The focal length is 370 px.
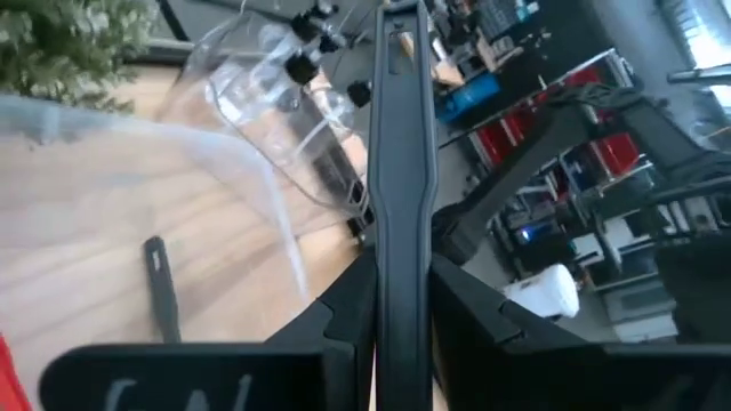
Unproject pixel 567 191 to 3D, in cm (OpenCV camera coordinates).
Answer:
(202.5, -18.1, 374.7)

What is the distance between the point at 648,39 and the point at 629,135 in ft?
15.014

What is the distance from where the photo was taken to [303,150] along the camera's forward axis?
0.541 metres

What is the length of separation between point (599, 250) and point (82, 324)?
162.54 inches

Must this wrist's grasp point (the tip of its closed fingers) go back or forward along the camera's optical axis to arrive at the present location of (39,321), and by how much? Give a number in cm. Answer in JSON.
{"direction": "forward", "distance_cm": 15.3}

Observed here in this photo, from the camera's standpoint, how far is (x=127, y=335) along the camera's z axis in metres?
0.301

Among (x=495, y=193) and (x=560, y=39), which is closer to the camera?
(x=495, y=193)

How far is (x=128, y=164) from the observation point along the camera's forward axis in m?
0.360

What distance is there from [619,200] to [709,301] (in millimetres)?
4163

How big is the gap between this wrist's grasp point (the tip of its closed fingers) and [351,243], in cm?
48.5

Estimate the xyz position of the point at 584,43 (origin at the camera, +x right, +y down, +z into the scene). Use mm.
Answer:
(2251, -1722, 3817)

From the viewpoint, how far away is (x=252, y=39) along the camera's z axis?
409 millimetres

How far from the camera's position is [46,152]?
0.311 m

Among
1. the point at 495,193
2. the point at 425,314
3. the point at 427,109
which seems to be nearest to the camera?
the point at 425,314

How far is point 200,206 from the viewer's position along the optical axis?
0.405m

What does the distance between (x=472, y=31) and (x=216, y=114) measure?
2.029 meters

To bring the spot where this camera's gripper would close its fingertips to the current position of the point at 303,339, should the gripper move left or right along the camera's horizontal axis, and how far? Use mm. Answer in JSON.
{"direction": "left", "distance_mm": 21}

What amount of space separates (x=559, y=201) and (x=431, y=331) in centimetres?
412.1

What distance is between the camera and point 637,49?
12.641ft

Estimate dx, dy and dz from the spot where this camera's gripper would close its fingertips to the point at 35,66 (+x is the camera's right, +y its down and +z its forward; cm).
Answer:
(-17.9, -9.1, 7.7)

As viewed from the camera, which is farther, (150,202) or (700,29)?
(700,29)

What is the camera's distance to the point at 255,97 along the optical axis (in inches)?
15.30

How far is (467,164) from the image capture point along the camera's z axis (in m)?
4.276

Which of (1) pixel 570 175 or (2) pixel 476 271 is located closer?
(2) pixel 476 271

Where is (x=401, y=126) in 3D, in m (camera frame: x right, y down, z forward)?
(0.010, -0.025, 0.110)

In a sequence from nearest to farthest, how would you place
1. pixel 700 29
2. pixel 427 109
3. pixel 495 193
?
pixel 427 109 < pixel 495 193 < pixel 700 29

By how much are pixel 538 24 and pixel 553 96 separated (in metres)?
4.120
